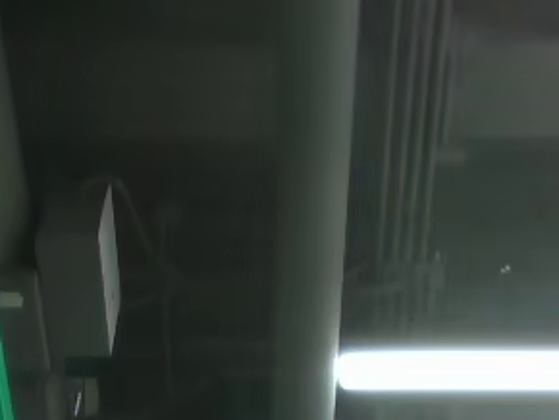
camera to the surface at (274, 370) distance pls
Use m. Answer in a sentence.
Answer:
It's about 2.84 meters away.
In this photo, does the surface at (103, 81) lie less than 1.1 meters from the point the shot was taken from? (yes/no)
Answer:
No
What distance separates the surface at (2, 417) from the camera? Use m. Answer in a sentence.
Answer:
I'd say 2.49 meters.
